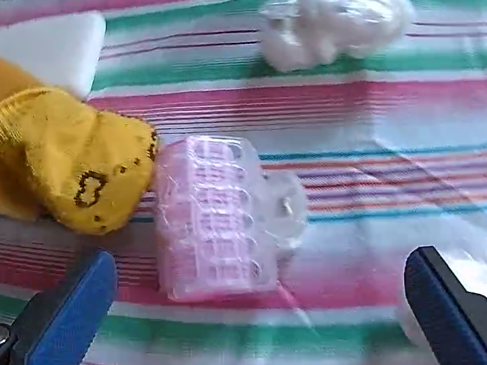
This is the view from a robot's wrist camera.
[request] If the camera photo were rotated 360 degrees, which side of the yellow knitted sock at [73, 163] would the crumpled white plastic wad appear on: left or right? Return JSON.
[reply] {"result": "right"}
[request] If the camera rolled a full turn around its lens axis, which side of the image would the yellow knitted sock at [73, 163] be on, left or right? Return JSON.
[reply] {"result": "left"}
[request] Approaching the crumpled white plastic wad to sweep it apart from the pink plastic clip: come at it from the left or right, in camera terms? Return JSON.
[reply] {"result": "left"}
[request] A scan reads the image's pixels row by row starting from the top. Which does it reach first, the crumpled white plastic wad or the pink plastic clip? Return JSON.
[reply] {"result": "the crumpled white plastic wad"}
